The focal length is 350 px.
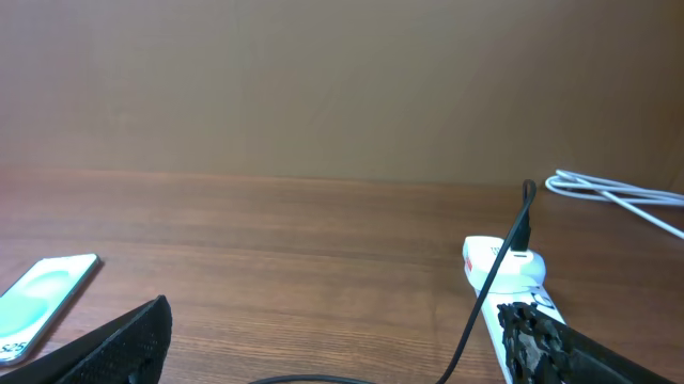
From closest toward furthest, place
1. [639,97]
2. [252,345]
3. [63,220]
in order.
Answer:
[252,345] → [63,220] → [639,97]

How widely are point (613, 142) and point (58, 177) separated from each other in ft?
3.26

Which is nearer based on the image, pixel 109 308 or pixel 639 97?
pixel 109 308

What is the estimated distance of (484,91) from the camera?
55.7cm

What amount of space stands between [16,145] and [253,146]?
1.581ft

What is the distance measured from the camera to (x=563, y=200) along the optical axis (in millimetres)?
569

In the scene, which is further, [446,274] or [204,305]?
[446,274]

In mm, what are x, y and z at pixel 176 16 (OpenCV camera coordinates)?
(-258, -279, 548)

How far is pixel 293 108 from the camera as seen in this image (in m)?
0.60

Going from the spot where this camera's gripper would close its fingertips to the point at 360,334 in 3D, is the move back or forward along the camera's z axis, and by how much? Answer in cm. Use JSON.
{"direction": "forward", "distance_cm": 22.3}

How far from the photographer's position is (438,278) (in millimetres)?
390

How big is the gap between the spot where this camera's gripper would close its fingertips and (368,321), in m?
0.26

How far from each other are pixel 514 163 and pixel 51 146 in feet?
2.87

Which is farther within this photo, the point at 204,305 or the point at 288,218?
the point at 288,218

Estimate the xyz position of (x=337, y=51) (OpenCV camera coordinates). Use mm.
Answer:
(-2, -223, 551)

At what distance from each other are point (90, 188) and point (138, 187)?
0.271ft

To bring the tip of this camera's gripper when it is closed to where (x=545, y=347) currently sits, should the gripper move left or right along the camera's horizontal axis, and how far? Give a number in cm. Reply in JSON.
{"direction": "right", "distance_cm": 4.7}

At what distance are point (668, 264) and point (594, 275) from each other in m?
0.11

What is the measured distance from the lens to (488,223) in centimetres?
50.3

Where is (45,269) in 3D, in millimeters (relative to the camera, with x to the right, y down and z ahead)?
(-335, 90, 392)

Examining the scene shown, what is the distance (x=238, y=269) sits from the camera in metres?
0.40

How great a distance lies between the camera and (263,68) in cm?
57.2

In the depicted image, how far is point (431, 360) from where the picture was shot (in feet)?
0.96

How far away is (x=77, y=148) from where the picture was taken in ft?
2.19

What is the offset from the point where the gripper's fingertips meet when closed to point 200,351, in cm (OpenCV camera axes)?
(-12.0, 10.5, 20.4)

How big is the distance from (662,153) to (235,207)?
0.71m

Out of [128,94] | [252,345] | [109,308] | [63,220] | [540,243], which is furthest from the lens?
[128,94]
